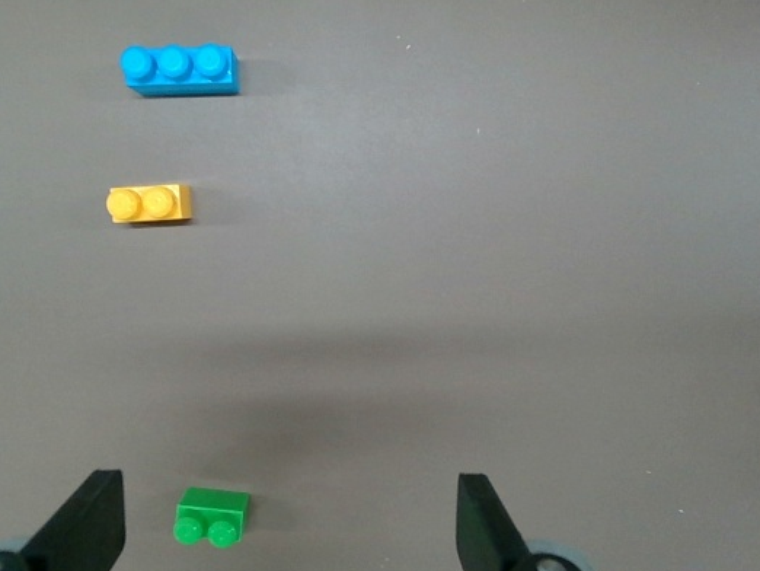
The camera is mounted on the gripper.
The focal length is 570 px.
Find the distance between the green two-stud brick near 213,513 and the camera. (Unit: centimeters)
about 52.6 centimeters
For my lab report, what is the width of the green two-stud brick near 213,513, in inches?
about 2.5 inches
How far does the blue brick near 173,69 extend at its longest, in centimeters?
about 9.6 centimeters
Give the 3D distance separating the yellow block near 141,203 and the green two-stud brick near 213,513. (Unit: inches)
about 11.5 inches
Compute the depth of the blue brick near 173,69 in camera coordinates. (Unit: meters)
about 0.478 meters
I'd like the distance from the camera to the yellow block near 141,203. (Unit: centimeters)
about 49.3 centimeters
